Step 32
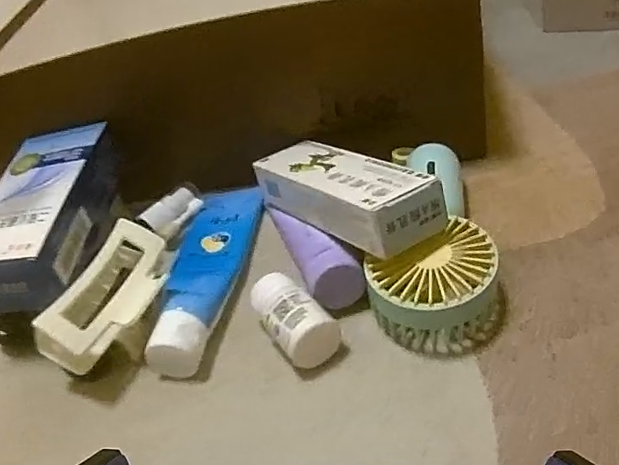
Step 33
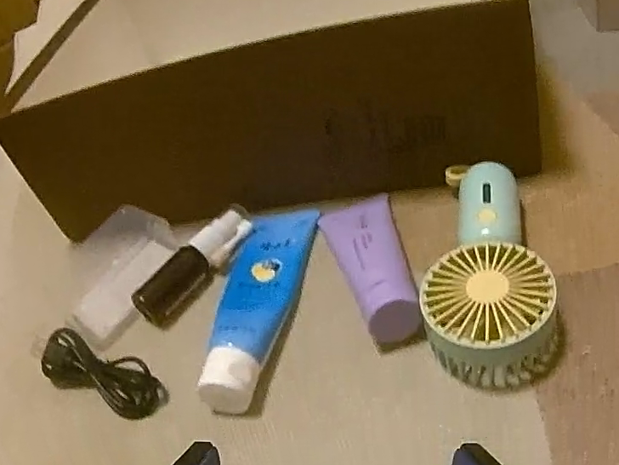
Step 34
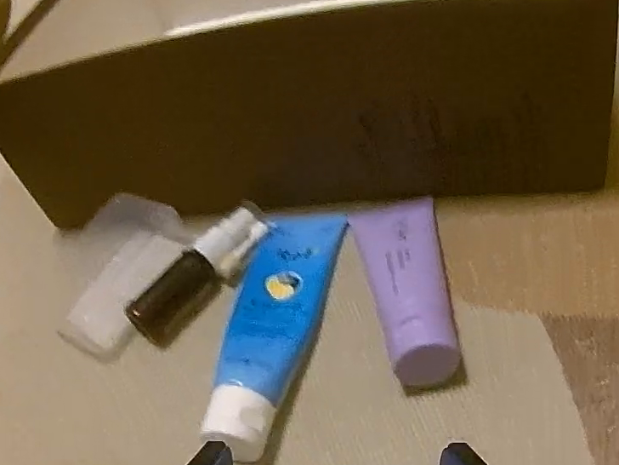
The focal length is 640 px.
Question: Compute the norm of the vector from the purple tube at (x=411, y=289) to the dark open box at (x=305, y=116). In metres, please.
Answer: 0.098m

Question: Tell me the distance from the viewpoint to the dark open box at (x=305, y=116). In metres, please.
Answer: 0.296m

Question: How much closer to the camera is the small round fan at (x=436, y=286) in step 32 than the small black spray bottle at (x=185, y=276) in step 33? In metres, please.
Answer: 0.084m

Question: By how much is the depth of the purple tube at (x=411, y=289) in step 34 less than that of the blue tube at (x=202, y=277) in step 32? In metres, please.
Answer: 0.064m

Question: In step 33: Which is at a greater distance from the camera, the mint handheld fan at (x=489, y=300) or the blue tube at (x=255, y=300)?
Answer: the blue tube

